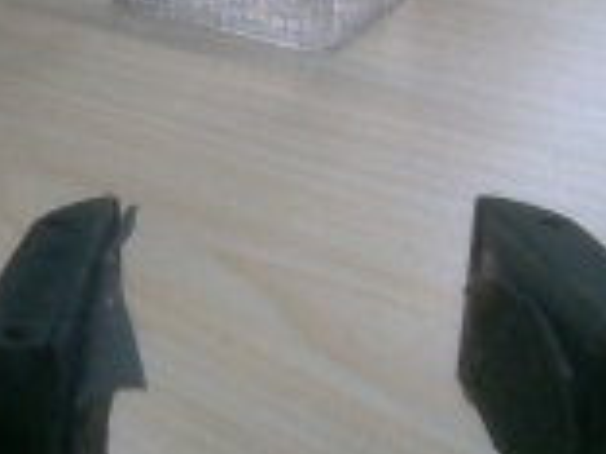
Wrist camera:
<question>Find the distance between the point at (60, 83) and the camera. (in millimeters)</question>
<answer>272 millimeters</answer>
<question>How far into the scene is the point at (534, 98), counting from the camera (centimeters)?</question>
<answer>27.3 centimeters</answer>
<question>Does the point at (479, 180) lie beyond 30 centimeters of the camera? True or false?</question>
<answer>false</answer>
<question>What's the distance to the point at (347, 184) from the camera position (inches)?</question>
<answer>9.1 inches</answer>
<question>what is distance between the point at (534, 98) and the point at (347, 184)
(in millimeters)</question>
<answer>79 millimeters</answer>
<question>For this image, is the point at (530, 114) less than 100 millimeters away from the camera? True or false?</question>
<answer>false</answer>
